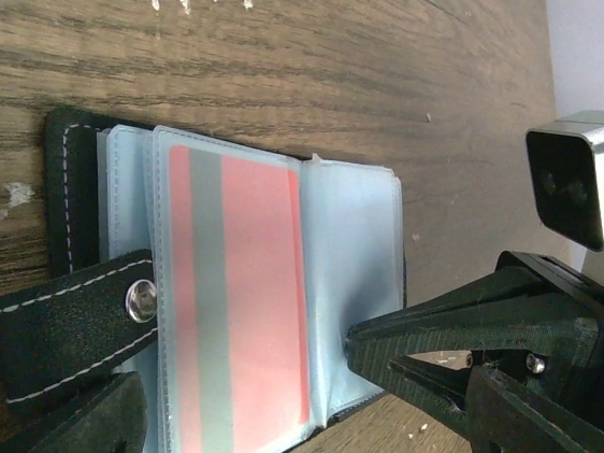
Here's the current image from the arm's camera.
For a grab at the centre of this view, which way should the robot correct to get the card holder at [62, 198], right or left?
left
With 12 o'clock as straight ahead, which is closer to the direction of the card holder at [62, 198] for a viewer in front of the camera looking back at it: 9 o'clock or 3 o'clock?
3 o'clock
